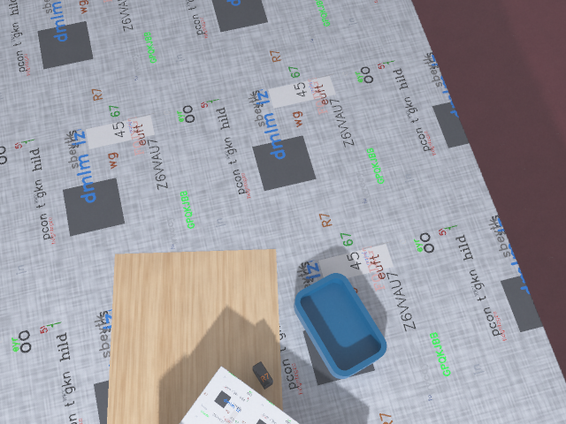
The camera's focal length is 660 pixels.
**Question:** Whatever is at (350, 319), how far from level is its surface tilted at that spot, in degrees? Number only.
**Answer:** 0

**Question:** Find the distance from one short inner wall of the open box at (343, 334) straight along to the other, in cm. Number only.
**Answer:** 12.6

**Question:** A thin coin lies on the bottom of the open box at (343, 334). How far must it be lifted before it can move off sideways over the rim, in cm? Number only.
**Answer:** 2.7

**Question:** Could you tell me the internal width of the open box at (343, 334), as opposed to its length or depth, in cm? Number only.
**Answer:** 7.4

